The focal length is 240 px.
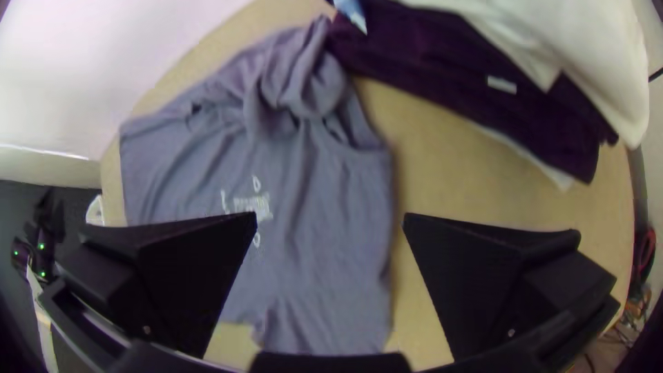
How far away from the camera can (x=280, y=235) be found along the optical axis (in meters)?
0.269

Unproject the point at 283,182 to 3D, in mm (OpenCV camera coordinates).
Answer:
(-57, 28, 274)

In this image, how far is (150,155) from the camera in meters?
0.386

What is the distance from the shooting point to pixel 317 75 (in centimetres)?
24.2

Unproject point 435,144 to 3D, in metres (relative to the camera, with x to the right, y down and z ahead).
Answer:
(0.105, -0.014, 0.226)

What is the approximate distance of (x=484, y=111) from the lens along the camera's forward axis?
0.595ft

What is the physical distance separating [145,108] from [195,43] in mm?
201

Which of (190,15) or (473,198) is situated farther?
(190,15)

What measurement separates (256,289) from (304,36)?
0.331 m

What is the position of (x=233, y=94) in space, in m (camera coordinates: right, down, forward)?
(-0.137, -0.088, 0.301)

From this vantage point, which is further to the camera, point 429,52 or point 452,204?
point 452,204

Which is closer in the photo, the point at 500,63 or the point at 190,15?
the point at 500,63

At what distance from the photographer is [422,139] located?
0.757 ft

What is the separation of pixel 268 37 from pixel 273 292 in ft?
1.162

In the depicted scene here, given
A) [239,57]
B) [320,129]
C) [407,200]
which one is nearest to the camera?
[407,200]

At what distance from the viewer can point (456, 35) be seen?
0.460ft

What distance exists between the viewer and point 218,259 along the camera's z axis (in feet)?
0.229

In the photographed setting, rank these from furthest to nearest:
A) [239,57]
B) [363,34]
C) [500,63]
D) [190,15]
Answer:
[190,15], [239,57], [363,34], [500,63]

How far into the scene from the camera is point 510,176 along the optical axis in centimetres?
19.6

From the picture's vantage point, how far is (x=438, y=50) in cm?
15.2

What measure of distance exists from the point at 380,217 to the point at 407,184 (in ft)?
0.141

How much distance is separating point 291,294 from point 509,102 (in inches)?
12.30

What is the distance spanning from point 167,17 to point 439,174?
604 mm
